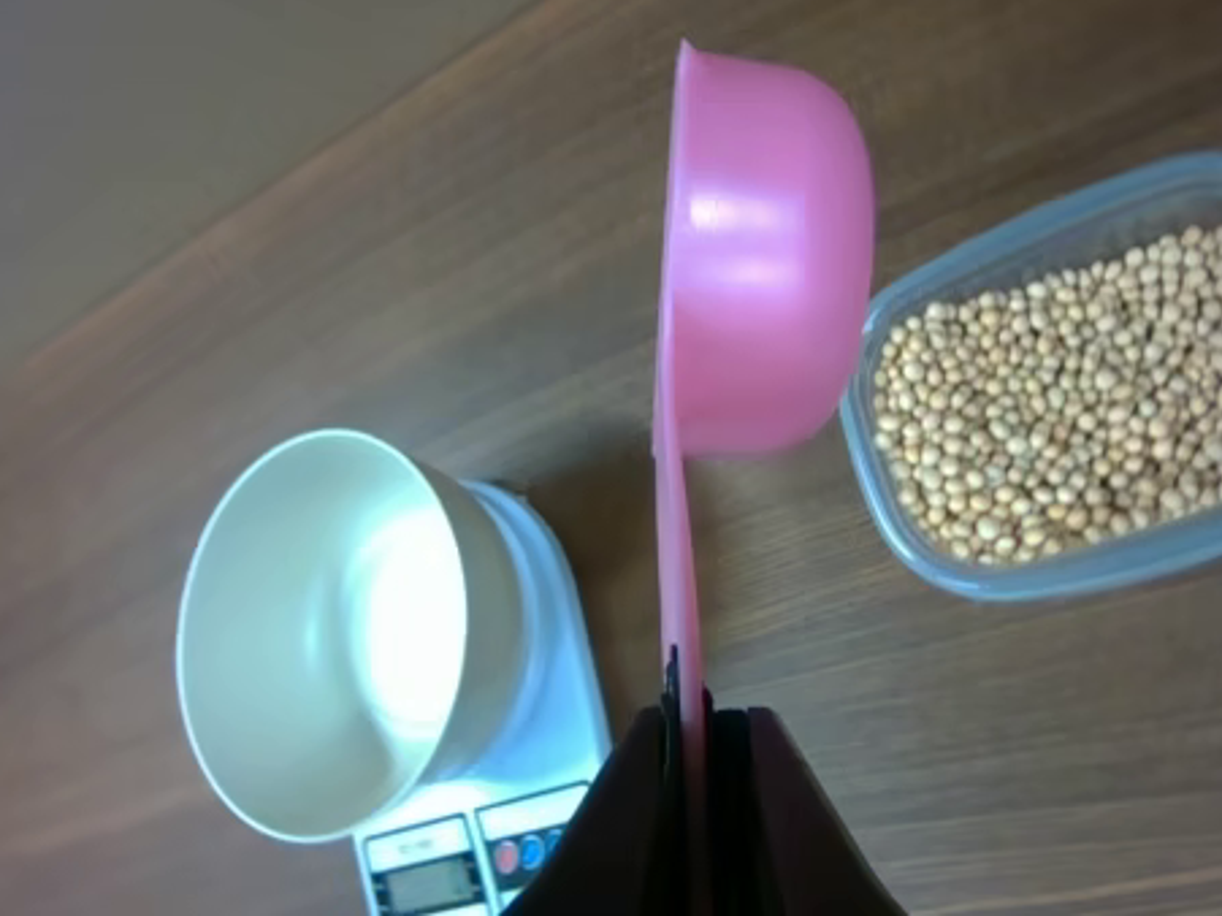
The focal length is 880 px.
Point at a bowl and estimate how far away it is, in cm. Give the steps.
Location: (1215, 185)
Endpoints: (1048, 203), (1196, 564)
Size in the image = √((1196 - 1048)² + (564 - 203)²) = 390 px
Physical size ≈ 12.3 cm
Distance = focal length × physical size / size in the image = 880 × 12.3 / 390 = 27.8 cm
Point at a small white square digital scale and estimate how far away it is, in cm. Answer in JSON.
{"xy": [456, 849], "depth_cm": 41.0}
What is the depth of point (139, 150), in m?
0.544
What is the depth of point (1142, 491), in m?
0.287
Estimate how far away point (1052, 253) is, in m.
0.300
